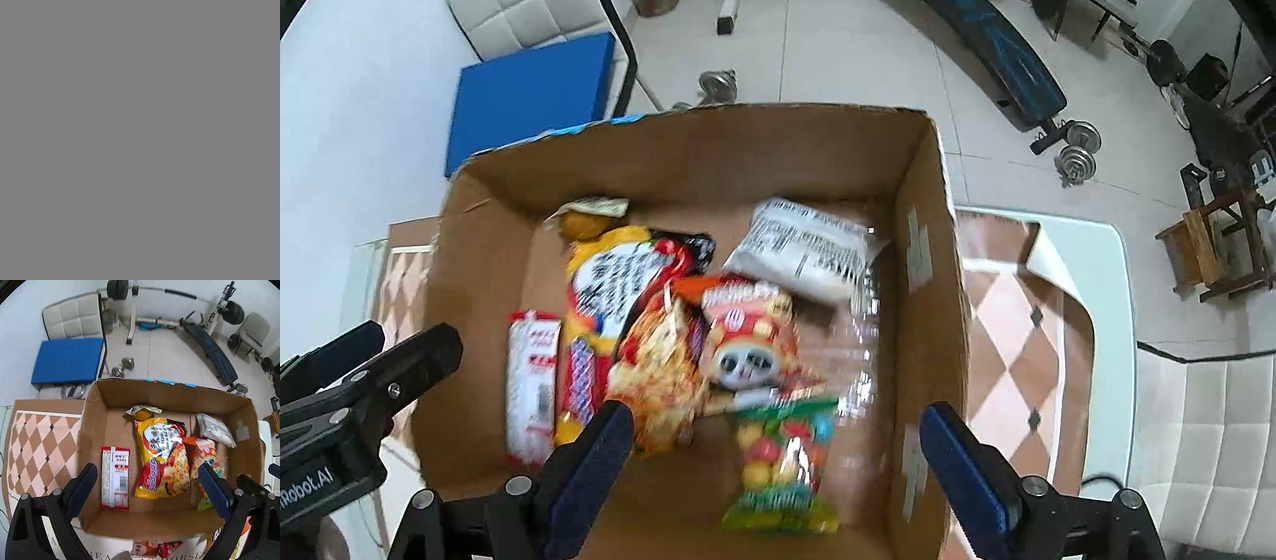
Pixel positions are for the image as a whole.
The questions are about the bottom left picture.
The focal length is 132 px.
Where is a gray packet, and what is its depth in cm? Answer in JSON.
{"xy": [215, 429], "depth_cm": 24.6}
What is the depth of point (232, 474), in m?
0.26
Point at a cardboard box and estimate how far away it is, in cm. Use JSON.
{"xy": [95, 418], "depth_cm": 21.5}
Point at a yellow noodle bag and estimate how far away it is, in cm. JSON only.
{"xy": [162, 458], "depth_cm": 23.5}
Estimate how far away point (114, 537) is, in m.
0.13
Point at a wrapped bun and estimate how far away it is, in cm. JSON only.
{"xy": [143, 412], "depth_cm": 25.3}
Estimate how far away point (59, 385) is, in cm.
59.7
